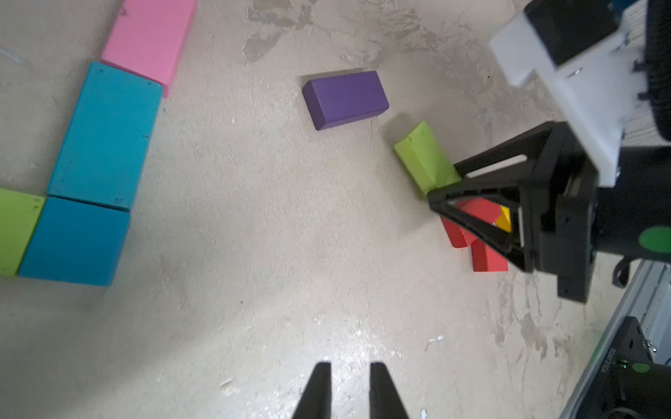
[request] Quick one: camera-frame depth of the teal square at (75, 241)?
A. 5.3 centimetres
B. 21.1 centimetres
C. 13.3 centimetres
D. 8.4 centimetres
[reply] C.
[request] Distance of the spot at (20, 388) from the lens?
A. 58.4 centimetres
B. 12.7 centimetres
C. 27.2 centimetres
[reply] B.
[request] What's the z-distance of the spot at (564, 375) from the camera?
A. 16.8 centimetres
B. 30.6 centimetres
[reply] B.
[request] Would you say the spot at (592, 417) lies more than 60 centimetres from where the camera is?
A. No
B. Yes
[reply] A.
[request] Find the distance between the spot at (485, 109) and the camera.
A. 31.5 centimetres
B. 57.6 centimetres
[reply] A.
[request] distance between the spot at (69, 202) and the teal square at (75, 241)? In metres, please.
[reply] 0.015 metres
